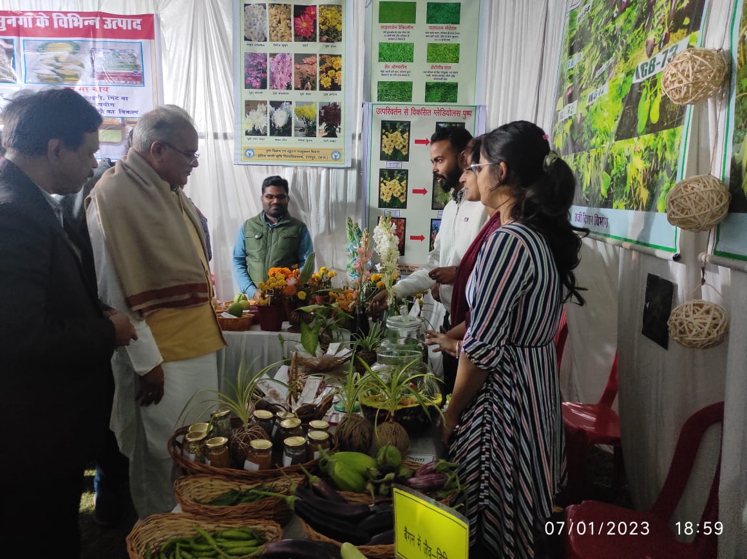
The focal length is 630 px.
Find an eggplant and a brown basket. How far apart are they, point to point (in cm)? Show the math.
Eggplant: pixel (330, 525), depth ≈ 141.3 cm
Brown basket: pixel (234, 472), depth ≈ 162.5 cm
Difference in the image plane ≈ 27.0 cm
Depth difference = 162.5 - 141.3 = 21.2 cm
Total distance = √(difference in the image plane² + depth difference²) = √(27.0² + 21.2²) = 34.3 cm
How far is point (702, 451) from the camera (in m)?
2.043
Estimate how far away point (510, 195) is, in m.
2.031
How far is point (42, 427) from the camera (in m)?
1.866
